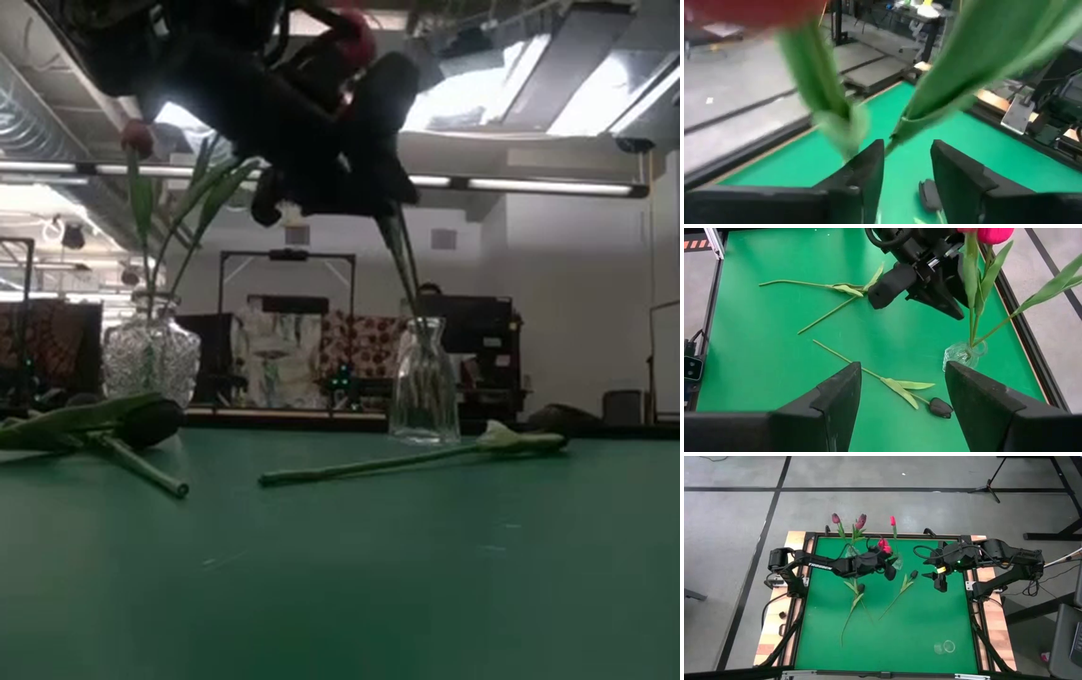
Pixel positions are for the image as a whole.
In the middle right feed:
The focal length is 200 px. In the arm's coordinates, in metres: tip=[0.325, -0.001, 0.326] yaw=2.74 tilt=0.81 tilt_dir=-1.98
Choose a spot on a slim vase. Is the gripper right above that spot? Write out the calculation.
Slim vase: pixel (962, 355)
Going straight down, the gripper lands at: (886, 421)
Gap right in the image ~ 0.148 m
Gap up in the image ~ 0.116 m
Image right, in the arm's axes = (cos(yaw), sin(yaw)) = (cos(2.74), sin(2.74)) = (-0.920, 0.391)
Image up, in the arm's axes = (-sin(yaw), cos(yaw)) = (-0.391, -0.920)
Move = gap right * image right + gap up * image up = 0.148 * (-0.920, 0.391) + 0.116 * (-0.391, -0.920) = (-0.182, -0.049) m
Target = tip + move = (0.325, -0.001) + (-0.182, -0.049) = (0.143, -0.050) m
Length of the move = sqrt((-0.182)**2 + (-0.049)**2) = 0.188 m
Lined up (within 0.02 m)? 0.188 >= 0.02, so no
